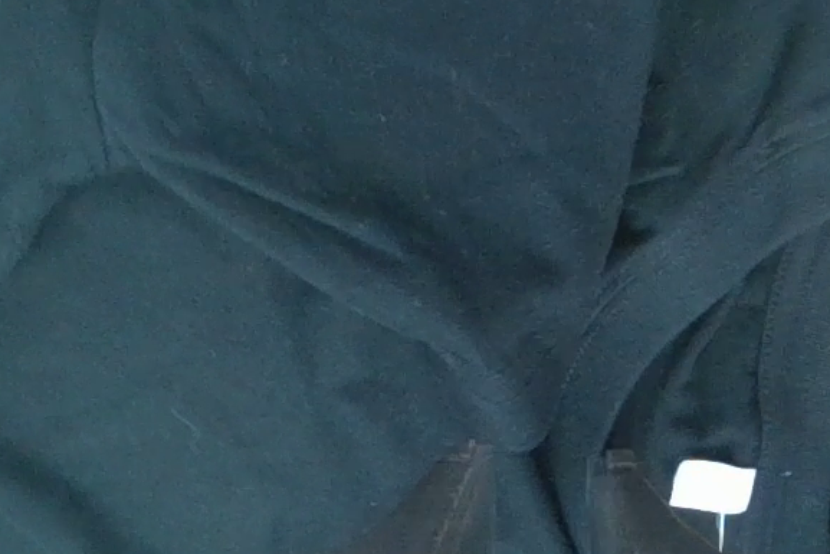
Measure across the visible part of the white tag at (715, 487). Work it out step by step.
Real span: about 2.2 cm
Edges: (674, 481), (751, 493)
Span in pixels = sqrt((751 - 674)^2 + (493 - 481)^2) = 78 px
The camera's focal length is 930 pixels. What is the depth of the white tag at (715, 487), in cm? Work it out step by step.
Depth = focal length * real span / span in pixels = 930 * 2.2 / 78 = 26.2 cm
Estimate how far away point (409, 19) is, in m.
0.21
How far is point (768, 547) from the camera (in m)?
0.26
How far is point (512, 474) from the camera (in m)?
0.26
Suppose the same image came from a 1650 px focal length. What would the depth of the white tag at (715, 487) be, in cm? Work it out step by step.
Depth = focal length * real span / span in pixels = 1650 * 2.2 / 78 = 46.5 cm
